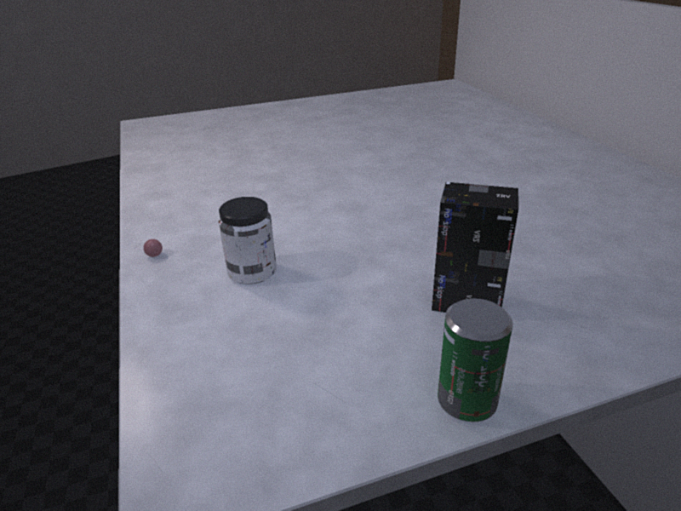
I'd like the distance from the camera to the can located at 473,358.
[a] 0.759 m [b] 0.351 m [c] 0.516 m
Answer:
c
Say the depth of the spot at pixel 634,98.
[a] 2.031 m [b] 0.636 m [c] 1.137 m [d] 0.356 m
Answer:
c
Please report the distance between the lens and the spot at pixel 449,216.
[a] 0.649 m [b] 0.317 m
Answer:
a
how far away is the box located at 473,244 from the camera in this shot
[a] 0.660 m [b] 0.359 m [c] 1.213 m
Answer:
a
